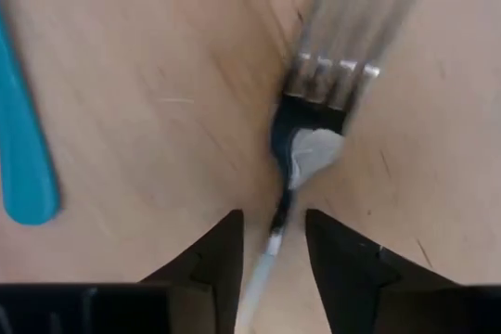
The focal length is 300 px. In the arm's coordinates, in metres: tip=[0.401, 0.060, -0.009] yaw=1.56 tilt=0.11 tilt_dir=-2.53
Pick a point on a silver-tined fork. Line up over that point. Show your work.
Silver-tined fork: pixel (333, 69)
Where the gripper would land: (281, 219)
Error right in the picture: about 0.013 m
Error up in the picture: about 0.051 m
Picture right, in the arm's axes = (cos(yaw), sin(yaw)) = (cos(1.56), sin(1.56)) = (0.011, 1.000)
Picture up, in the arm's axes = (-sin(yaw), cos(yaw)) = (-1.000, 0.011)
Move = error right * picture right + error up * picture up = 0.013 * (0.011, 1.000) + 0.051 * (-1.000, 0.011) = (-0.051, 0.014) m
Target = tip + move = (0.401, 0.060) + (-0.051, 0.014) = (0.350, 0.074) m
Length of the move = sqrt((-0.051)^2 + 0.014^2) = 0.053 m
Lined up already (within 0.02 m)? 0.053 >= 0.02, so no
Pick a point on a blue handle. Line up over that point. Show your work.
Blue handle: pixel (13, 130)
Where the gripper would land: (281, 219)
Error right in the picture: about -0.089 m
Error up in the picture: about 0.032 m
Picture right, in the arm's axes = (cos(yaw), sin(yaw)) = (cos(1.56), sin(1.56)) = (0.011, 1.000)
Picture up, in the arm's axes = (-sin(yaw), cos(yaw)) = (-1.000, 0.011)
Move = error right * picture right + error up * picture up = -0.089 * (0.011, 1.000) + 0.032 * (-1.000, 0.011) = (-0.033, -0.089) m
Target = tip + move = (0.401, 0.060) + (-0.033, -0.089) = (0.368, -0.029) m
Length of the move = sqrt((-0.033)^2 + (-0.089)^2) = 0.095 m
Lined up already (within 0.02 m)? 0.095 >= 0.02, so no
